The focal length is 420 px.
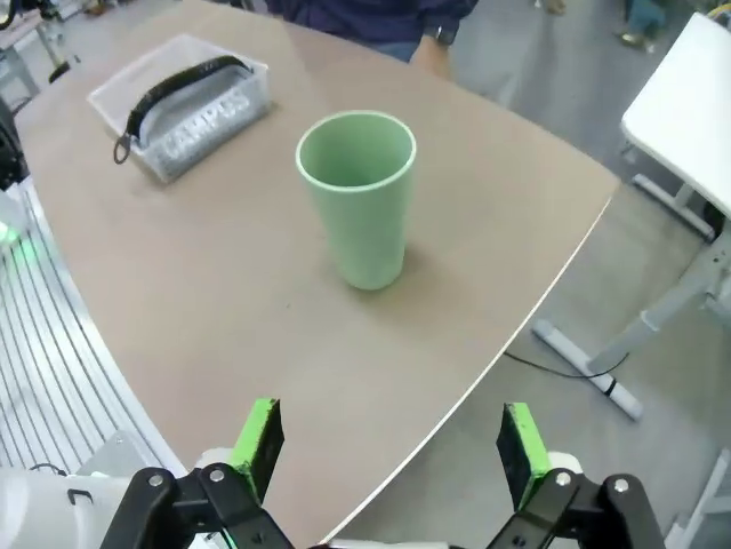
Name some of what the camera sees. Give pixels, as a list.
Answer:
- basket (138, 71)
- cup (360, 195)

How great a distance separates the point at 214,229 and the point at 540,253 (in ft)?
1.24

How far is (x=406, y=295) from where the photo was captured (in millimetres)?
393

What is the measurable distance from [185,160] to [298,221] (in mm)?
206

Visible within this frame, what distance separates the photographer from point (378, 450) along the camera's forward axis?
336mm

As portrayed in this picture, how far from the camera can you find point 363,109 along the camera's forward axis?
1.785ft

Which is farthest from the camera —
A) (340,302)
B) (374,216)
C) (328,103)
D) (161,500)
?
(328,103)

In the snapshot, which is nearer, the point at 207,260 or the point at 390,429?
the point at 390,429

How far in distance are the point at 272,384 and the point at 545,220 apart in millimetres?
320

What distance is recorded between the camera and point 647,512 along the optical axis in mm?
67

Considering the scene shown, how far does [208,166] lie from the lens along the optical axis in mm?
557

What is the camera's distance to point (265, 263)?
1.475ft

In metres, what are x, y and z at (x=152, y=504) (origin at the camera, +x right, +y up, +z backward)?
(-0.048, -0.051, -0.080)

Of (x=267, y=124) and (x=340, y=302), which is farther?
(x=267, y=124)

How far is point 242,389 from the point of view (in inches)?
15.27

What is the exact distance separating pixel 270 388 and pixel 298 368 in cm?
3.3

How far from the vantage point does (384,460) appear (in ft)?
1.08

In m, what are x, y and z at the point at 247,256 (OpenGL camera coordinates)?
(-0.126, 0.034, -0.461)
